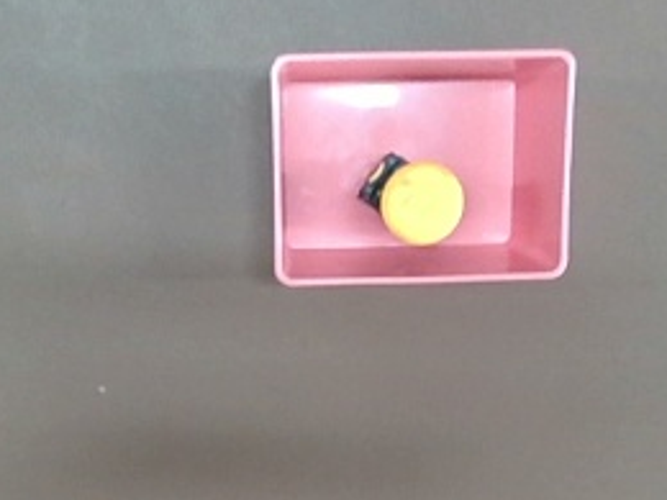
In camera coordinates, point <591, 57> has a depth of 561 millimeters.
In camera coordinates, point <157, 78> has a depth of 536 millimeters.
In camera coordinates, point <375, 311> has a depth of 564 millimeters.
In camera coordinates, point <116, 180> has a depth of 539 millimeters.
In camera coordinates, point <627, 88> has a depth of 565 millimeters.
